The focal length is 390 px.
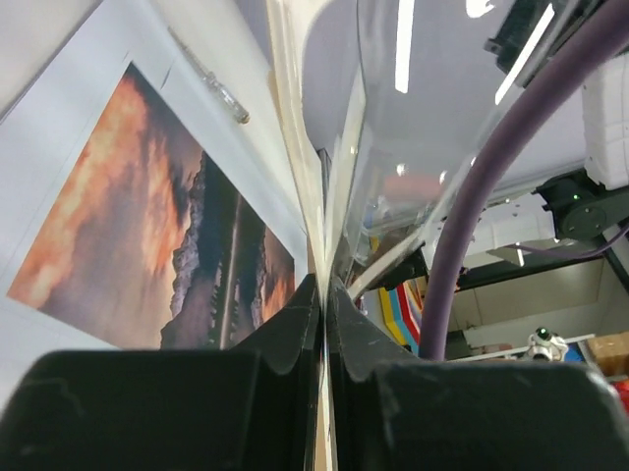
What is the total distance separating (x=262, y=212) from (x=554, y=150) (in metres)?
0.621

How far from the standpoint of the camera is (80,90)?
0.775 feet

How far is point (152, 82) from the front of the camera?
311mm

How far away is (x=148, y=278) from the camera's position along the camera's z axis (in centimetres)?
24.6

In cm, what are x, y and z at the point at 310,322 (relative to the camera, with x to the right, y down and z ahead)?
(-0.2, 2.2, 9.8)

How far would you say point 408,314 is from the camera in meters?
0.945

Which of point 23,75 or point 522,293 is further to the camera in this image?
point 522,293

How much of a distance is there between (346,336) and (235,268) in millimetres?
277

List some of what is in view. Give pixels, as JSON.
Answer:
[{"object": "purple cable", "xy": [472, 206]}]

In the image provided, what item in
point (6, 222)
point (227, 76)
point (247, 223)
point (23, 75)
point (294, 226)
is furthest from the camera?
point (294, 226)

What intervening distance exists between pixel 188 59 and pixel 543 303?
15.991 feet

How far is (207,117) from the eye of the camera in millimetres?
382

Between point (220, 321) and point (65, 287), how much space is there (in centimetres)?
13.2

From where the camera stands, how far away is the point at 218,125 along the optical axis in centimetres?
40.1

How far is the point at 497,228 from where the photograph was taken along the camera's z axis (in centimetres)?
55.7

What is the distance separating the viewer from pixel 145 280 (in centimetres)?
24.3

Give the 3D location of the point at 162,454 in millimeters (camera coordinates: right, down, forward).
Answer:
(-12, 17, 29)

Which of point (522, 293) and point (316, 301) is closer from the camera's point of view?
point (316, 301)
